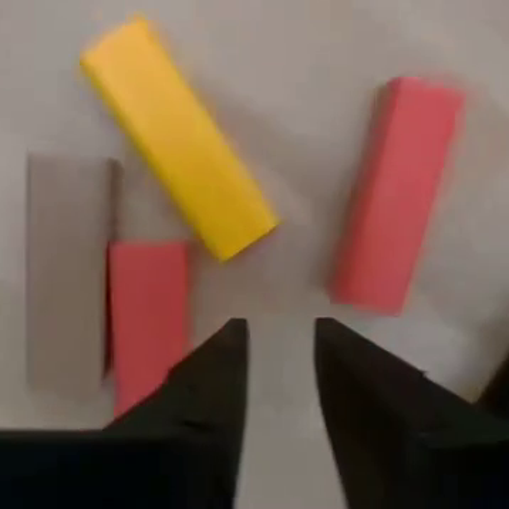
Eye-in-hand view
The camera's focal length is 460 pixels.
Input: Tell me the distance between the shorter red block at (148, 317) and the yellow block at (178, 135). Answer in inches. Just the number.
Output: 2
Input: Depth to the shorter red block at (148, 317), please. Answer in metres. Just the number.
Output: 0.15
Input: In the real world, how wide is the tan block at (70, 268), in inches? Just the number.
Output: 1
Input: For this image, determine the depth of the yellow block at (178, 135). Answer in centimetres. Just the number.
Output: 14
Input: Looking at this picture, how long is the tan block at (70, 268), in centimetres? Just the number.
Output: 8
